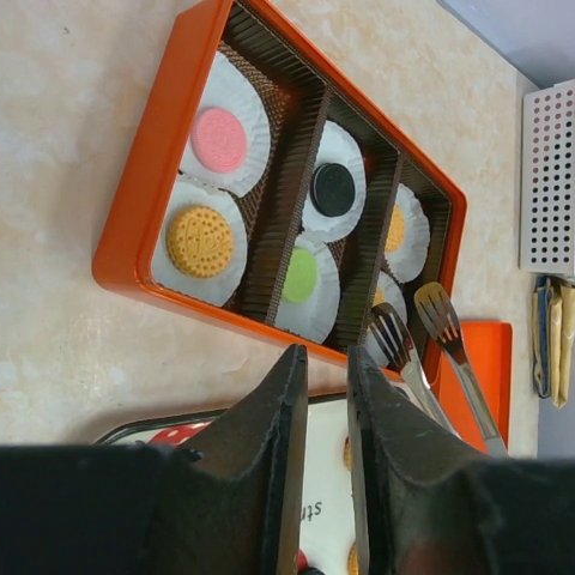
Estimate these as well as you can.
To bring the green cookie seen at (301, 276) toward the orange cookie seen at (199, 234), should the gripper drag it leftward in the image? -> Yes
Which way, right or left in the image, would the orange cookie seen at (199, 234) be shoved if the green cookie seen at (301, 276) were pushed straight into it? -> Left
